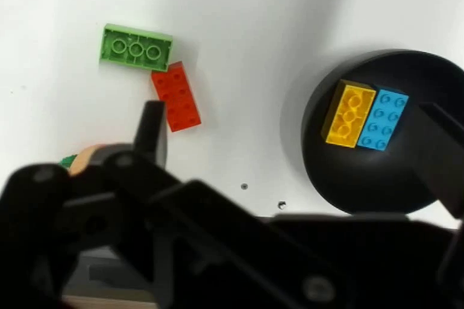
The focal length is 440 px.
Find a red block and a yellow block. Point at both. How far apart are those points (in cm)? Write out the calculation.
Red block: at (170, 84), depth ≈ 42.7 cm
Yellow block: at (353, 96), depth ≈ 43.4 cm
Gap across the image ≈ 17.9 cm
Depth gap = 43.4 - 42.7 = 0.7 cm
Distance = √(gap across the image² + depth gap²) = √(17.9² + 0.7²) = 17.9 cm
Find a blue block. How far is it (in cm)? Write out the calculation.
Location: (390, 102)
Opposite edges: (371, 148), (394, 92)
Size in the image = √((394 - 371)² + (148 - 92)²) = 61 px
Real size ≈ 6.4 cm
Depth = focal length × real size / size in the image = 440 × 6.4 / 61 = 46.2 cm
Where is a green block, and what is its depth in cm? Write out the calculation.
Location: (133, 47)
Opposite edges: (102, 41), (169, 54)
Size in the image = √((169 - 102)² + (54 - 41)²) = 68 px
Real size ≈ 6.5 cm
Depth = focal length × real size / size in the image = 440 × 6.5 / 68 = 42.1 cm
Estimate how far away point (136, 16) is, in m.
0.422
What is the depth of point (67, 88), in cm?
44.3
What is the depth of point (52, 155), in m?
0.466
